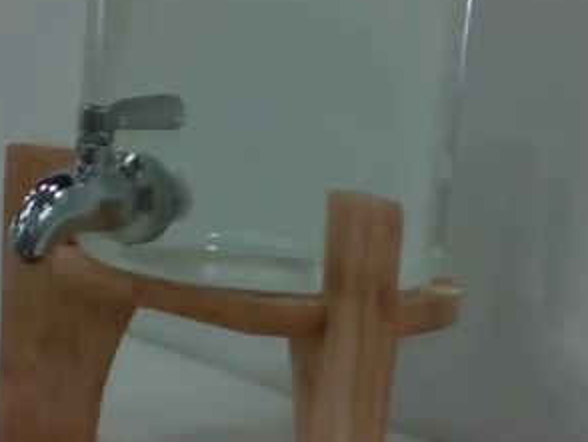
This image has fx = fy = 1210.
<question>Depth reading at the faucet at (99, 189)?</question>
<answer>about 42.7cm</answer>
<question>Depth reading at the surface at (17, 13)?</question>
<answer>about 88.6cm</answer>
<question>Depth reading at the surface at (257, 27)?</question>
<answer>about 43.0cm</answer>
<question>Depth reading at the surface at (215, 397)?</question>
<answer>about 68.9cm</answer>
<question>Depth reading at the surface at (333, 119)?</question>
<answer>about 43.3cm</answer>
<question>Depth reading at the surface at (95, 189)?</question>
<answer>about 42.6cm</answer>
